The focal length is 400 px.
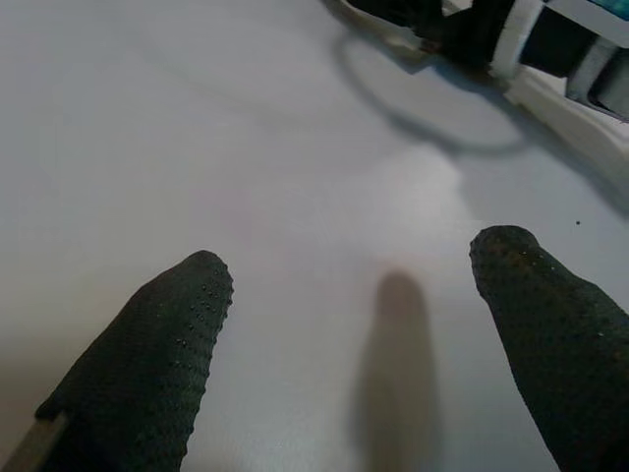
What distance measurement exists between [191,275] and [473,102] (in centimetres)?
17.3

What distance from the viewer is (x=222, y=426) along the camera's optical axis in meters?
0.096

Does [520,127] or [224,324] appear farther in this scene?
[520,127]

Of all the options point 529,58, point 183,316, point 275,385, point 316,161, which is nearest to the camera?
point 183,316

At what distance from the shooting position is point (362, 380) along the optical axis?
109 millimetres

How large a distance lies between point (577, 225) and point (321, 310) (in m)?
0.129

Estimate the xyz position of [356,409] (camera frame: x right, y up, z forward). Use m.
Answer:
(0.010, -0.046, 0.105)

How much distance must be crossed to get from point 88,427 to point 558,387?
7.3 centimetres

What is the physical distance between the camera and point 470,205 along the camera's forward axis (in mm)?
161

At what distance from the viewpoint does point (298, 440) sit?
3.86 inches

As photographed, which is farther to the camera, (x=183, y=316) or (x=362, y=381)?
(x=362, y=381)

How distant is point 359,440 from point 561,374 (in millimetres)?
54

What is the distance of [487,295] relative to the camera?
0.093 m

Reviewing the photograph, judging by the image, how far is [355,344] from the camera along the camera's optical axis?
4.50 inches

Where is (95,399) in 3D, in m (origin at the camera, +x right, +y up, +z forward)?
(-0.031, -0.023, 0.056)

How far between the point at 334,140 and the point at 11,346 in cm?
12.1

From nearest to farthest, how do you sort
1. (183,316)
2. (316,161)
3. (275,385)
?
(183,316)
(275,385)
(316,161)

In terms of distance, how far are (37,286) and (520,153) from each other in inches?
7.75

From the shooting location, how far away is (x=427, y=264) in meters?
0.136

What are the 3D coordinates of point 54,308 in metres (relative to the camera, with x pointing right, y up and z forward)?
(-0.067, -0.019, 0.102)

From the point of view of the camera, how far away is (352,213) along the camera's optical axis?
0.141m

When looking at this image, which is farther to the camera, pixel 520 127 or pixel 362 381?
pixel 520 127

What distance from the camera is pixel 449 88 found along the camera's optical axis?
0.656ft
